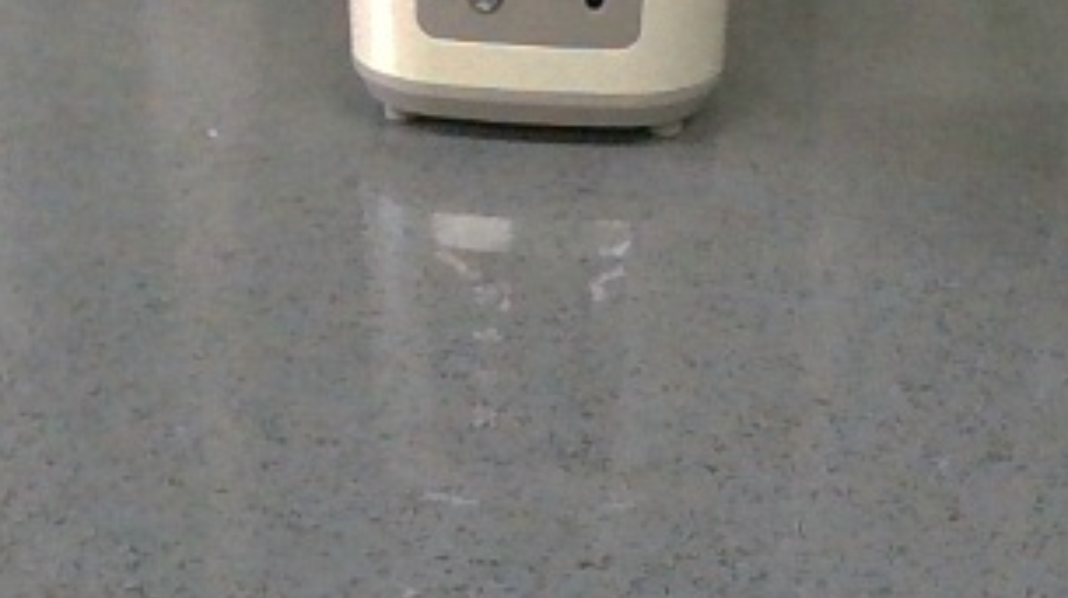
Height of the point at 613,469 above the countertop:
0.0 cm.
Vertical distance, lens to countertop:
21.6 cm.
